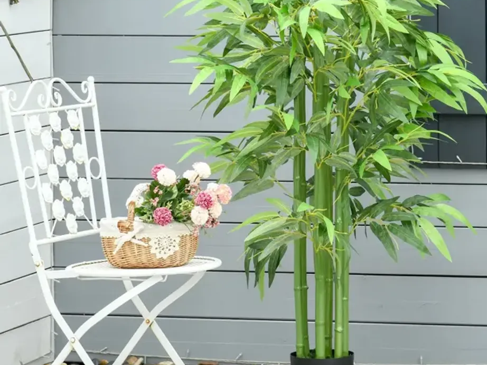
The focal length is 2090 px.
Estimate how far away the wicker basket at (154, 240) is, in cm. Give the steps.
Edge pixels: (100, 235), (198, 235)
Real span ≈ 28.3 cm
Span in the image = 198 - 100 = 98 px
Distance from the camera = focal length × real span / span in the image = 2090 × 28.3 / 98 = 603.5 cm
